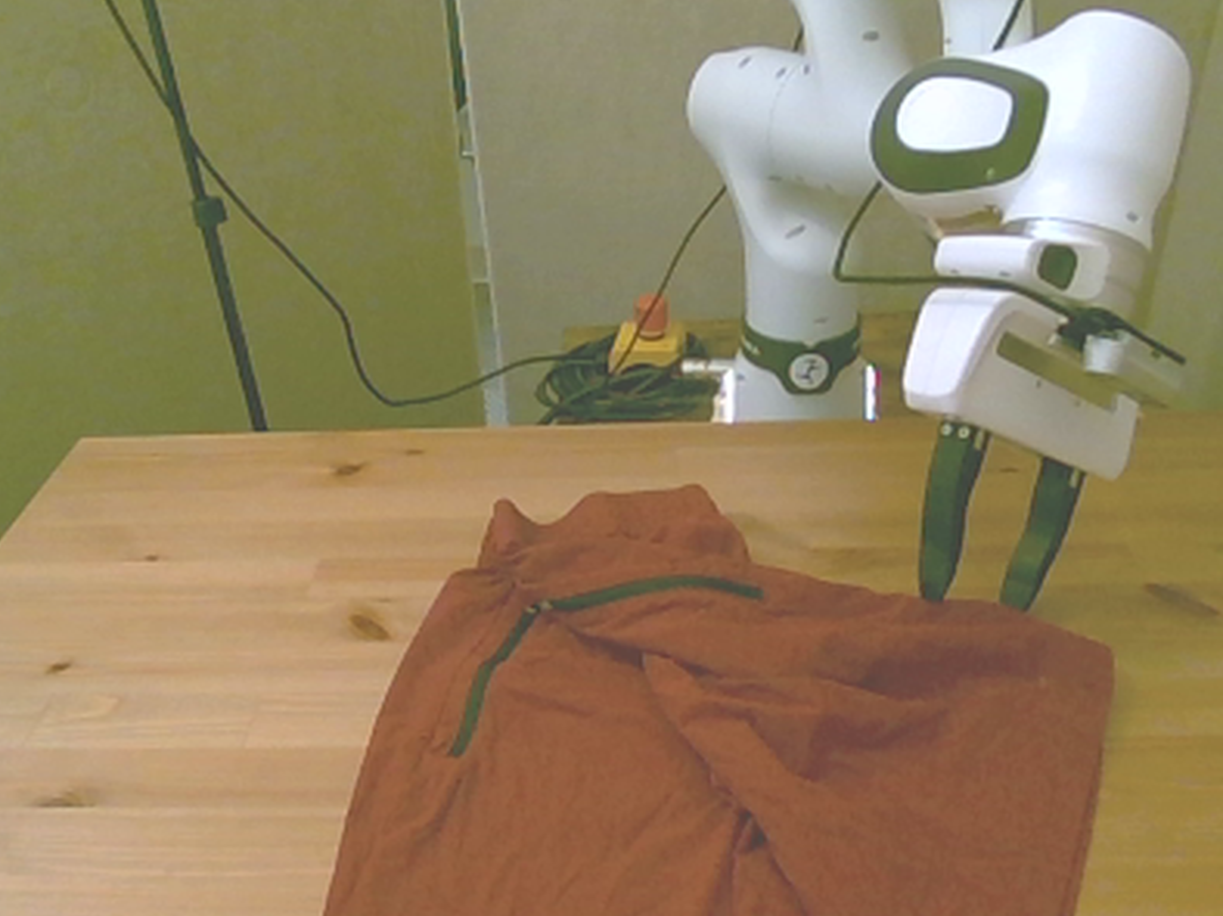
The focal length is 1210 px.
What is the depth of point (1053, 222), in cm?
68.2
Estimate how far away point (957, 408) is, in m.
0.651
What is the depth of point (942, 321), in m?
0.659
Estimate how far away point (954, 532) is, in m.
0.680
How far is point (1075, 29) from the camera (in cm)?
69.4
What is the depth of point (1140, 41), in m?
0.676
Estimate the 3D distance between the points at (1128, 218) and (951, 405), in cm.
15.3
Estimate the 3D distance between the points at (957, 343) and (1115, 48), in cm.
19.8
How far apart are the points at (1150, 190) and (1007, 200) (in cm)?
7.7
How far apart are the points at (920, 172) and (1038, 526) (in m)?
0.226
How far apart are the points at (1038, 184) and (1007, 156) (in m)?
0.026
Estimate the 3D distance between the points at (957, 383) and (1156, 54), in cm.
22.3
